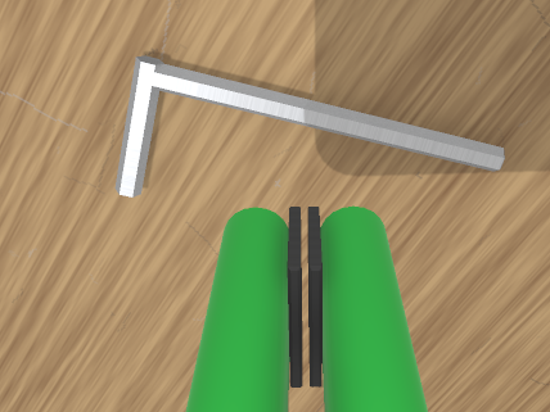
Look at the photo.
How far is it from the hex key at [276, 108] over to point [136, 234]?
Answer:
45 millimetres
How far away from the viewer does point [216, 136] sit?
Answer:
148 millimetres
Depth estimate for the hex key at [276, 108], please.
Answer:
140 millimetres
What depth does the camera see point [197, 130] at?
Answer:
148 millimetres
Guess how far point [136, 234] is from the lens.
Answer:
159 millimetres
